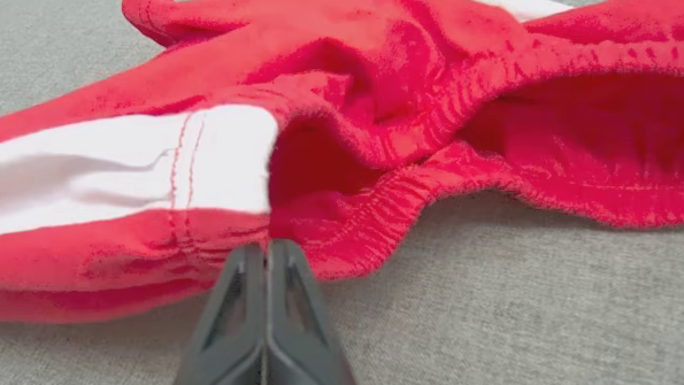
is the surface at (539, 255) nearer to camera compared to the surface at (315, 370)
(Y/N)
N
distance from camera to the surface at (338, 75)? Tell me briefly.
Close to 16.5 cm.
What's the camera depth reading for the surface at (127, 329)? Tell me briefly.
Around 18.0 cm.
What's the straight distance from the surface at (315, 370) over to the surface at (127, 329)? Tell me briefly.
Just about 12.9 cm.
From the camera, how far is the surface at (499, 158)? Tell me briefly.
I'd estimate 17.5 cm.
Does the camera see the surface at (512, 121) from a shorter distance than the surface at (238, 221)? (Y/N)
N
